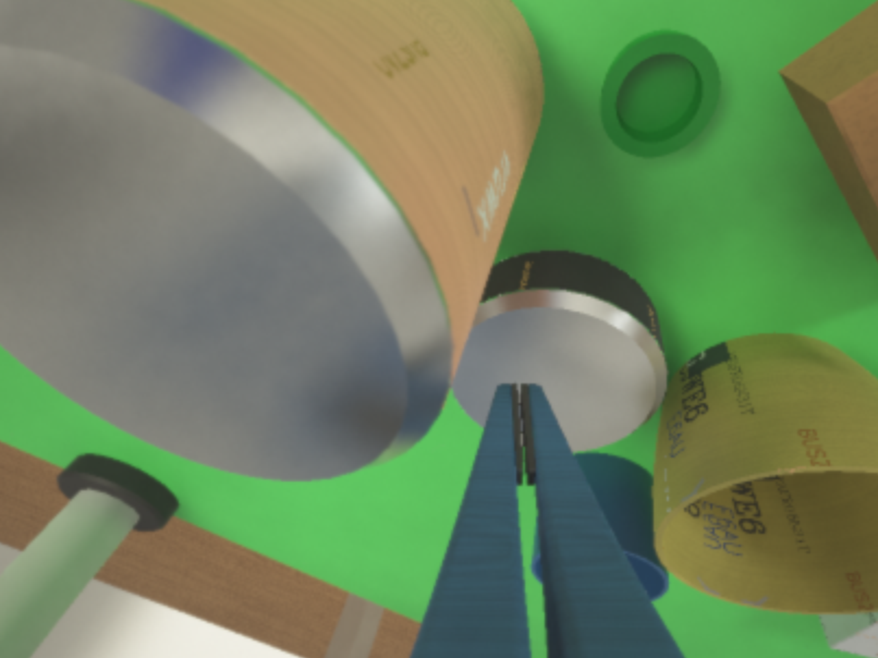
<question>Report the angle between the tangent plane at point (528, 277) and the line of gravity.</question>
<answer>0°</answer>
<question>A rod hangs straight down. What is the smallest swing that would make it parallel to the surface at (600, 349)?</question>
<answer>90°</answer>
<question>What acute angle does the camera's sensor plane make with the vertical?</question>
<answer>47°</answer>
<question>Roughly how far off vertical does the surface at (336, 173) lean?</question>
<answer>45°</answer>
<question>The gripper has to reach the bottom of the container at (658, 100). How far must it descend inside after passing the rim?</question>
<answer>10 mm</answer>
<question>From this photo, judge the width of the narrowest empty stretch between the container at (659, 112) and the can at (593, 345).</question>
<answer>39 mm</answer>
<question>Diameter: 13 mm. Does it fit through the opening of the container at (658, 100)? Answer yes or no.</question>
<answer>yes</answer>
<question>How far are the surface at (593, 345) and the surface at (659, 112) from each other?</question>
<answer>73 mm</answer>
